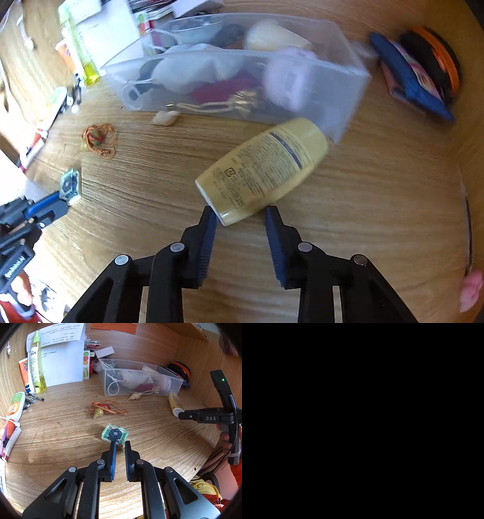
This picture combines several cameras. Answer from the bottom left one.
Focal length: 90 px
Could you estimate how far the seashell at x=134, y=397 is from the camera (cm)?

roughly 22 centimeters

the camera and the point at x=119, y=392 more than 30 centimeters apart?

no

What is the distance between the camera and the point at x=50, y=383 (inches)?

roughly 9 inches

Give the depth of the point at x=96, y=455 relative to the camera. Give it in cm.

roughly 12 centimeters

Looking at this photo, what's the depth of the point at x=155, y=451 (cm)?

roughly 13 centimeters

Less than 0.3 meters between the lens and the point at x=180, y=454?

yes

